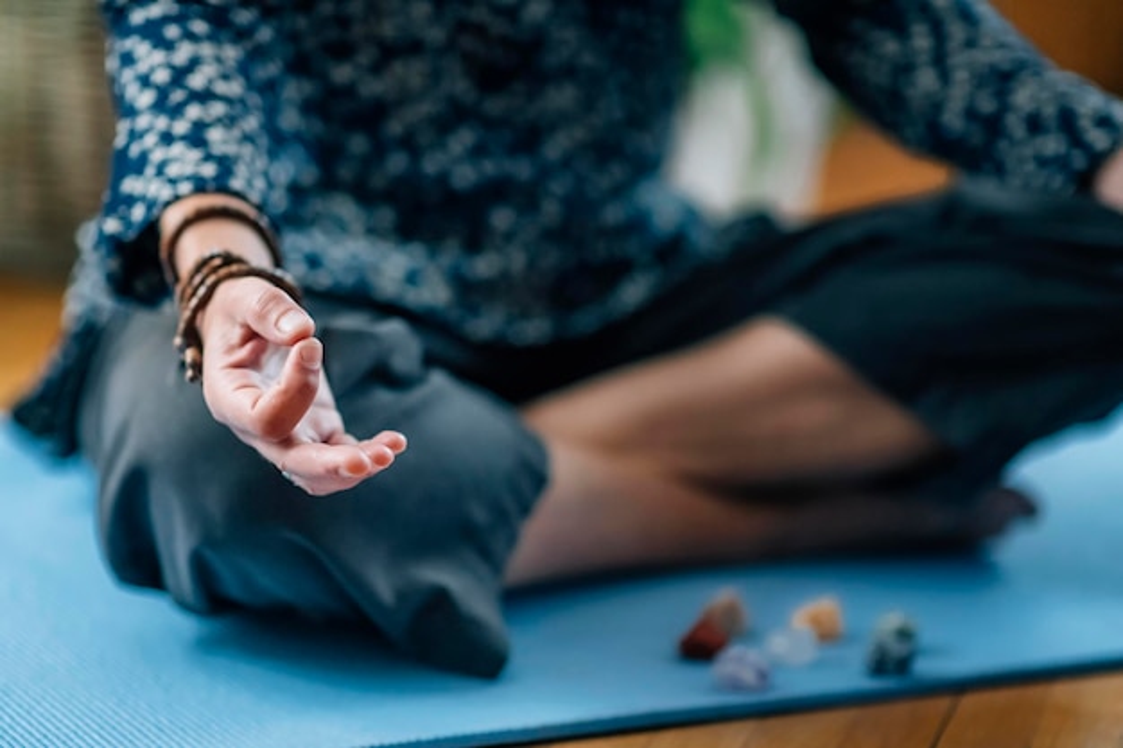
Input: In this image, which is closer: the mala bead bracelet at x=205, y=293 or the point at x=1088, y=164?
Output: mala bead bracelet at x=205, y=293
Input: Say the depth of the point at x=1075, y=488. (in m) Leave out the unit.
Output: 2.00
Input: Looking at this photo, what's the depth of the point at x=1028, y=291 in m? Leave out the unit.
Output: 1.72
